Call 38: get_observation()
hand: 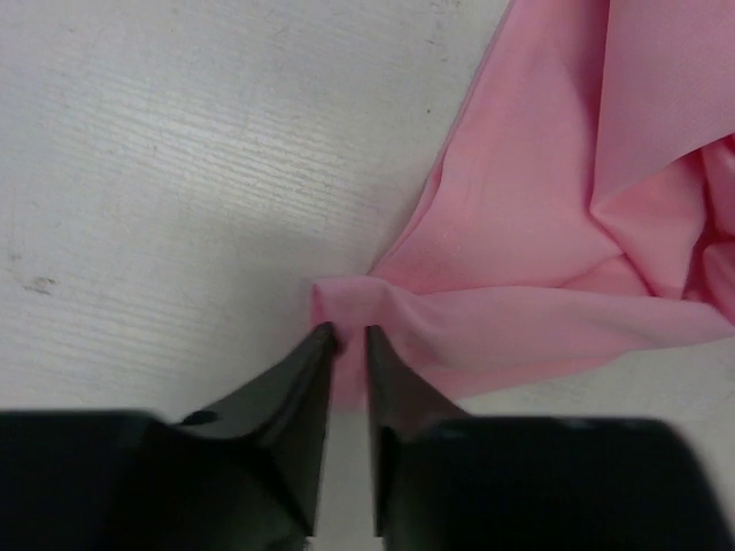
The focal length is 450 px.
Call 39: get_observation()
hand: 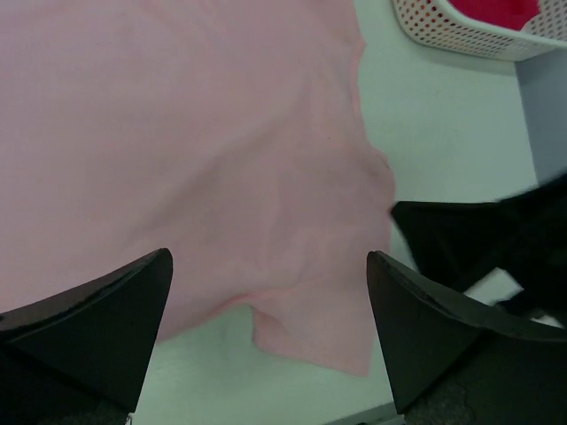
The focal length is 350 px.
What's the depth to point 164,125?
0.360 m
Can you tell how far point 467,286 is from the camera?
0.194 m
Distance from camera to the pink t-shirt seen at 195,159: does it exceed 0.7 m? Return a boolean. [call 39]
false
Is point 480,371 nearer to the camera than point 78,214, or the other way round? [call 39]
point 480,371
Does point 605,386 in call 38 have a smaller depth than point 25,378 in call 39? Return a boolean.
false
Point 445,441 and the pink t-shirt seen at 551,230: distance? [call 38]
0.171 m
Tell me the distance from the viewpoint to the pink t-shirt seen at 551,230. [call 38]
0.184 m
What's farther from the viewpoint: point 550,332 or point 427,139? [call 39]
point 427,139
